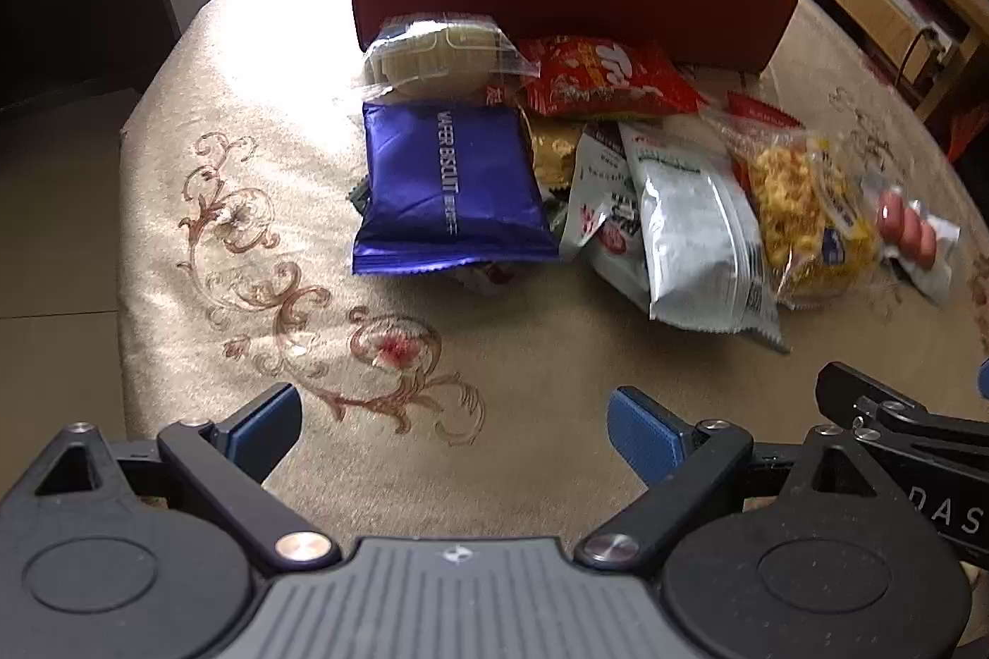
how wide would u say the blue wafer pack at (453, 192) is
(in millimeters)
67 millimeters
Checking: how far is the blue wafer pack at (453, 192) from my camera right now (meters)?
0.20 meters
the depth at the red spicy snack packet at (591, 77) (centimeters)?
26 centimeters
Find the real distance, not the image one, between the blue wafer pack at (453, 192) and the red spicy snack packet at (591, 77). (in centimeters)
12 centimeters
